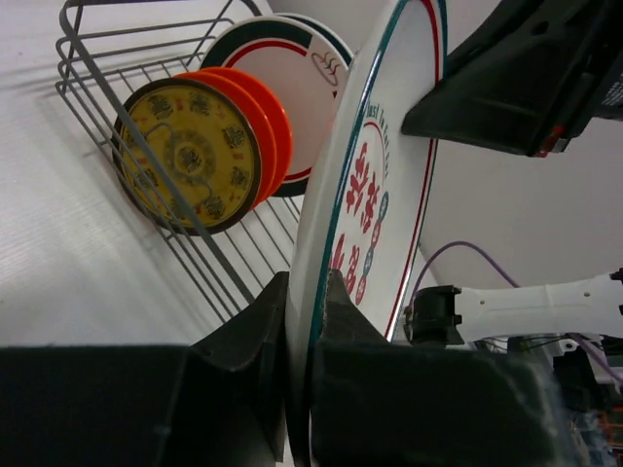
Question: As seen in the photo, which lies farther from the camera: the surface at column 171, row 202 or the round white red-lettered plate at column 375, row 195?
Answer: The surface at column 171, row 202

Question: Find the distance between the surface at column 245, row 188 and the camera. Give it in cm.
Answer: 36.5 cm

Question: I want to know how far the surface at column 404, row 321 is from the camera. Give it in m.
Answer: 0.589 m

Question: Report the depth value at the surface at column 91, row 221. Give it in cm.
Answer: 35.2 cm

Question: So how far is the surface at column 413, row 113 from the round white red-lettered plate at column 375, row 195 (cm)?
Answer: 5.0 cm

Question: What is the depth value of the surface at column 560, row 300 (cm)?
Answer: 46.1 cm

